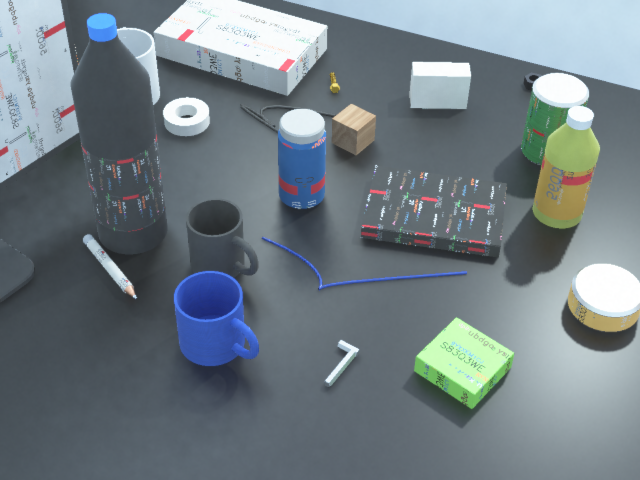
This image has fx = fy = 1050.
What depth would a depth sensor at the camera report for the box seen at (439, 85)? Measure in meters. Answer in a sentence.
In camera coordinates, the box seen at (439, 85) has a depth of 1.50 m.
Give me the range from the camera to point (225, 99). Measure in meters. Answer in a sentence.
From where the picture was taken, point (225, 99) is about 1.54 m away.
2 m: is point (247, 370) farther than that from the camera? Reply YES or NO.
NO.
